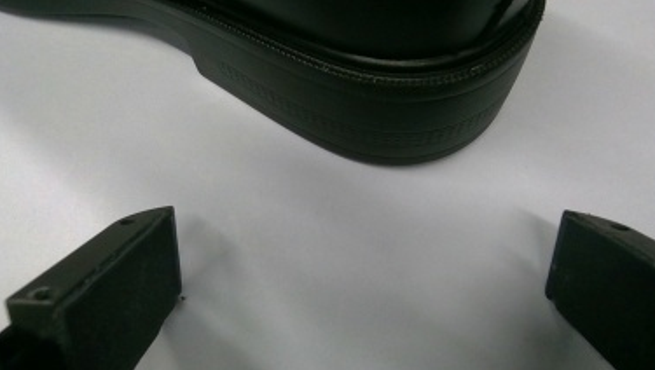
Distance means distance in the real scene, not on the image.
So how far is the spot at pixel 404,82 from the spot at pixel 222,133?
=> 7.3 cm
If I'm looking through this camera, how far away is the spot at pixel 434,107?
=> 10.2 cm
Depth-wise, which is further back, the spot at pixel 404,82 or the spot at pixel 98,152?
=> the spot at pixel 98,152
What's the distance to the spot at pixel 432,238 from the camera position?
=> 12.2 cm
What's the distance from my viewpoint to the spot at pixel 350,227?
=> 12.4 cm
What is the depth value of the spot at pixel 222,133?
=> 13.9 cm
